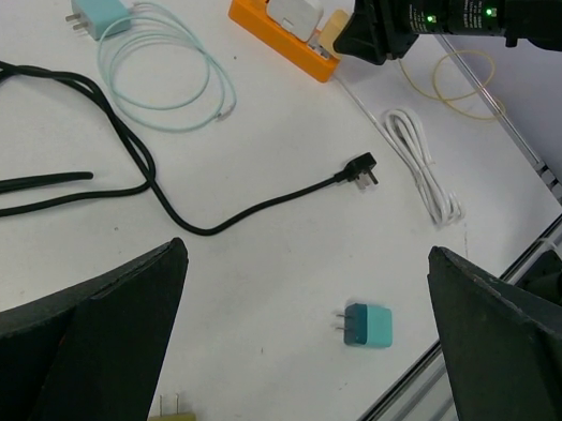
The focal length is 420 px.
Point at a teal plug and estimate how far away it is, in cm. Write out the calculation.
Location: (366, 321)
Opposite edges: (344, 325), (392, 325)
Size in pixels = 392 - 344 = 48 px
True size ≈ 5.0 cm
Distance from the camera = focal length × true size / size in pixels = 420 × 5.0 / 48 = 43.8 cm
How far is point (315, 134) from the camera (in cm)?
53.3
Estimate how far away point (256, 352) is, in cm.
39.9
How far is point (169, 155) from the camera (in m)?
0.441
